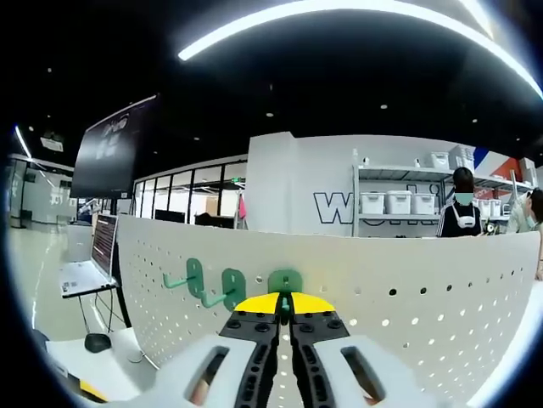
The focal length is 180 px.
> Give the depth of pixel (204,314) relative to the camera. Use a full sentence.
Along the camera's viewing axis, pixel (204,314) is 15.7 centimetres out.
> What distance separates pixel (290,138) from the camera? Use a full sentence.
In camera coordinates, pixel (290,138) has a depth of 278.3 centimetres.
> Tell me the distance between pixel (290,138) and pixel (186,272). Use a full sentence.
A string stretched from pixel (290,138) to pixel (186,272) would measure 289.4 centimetres.
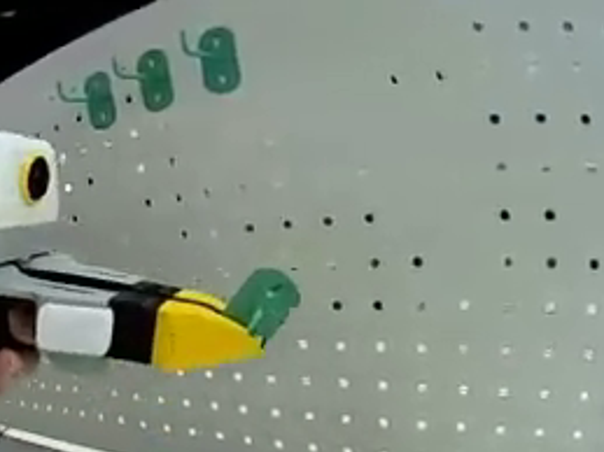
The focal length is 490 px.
> Give the depth of pixel (537,345) relative to the camera. Use a full sentence.
Along the camera's viewing axis, pixel (537,345) is 25.8 centimetres out.
> What distance separates pixel (215,369) from the camera? Use a full sentence.
In camera coordinates, pixel (215,369) has a depth of 34.2 centimetres.
> Tell me the distance between pixel (264,306) and pixel (106,329). Use a full sentence.
A string stretched from pixel (264,306) to pixel (106,329) would measure 7.2 centimetres.
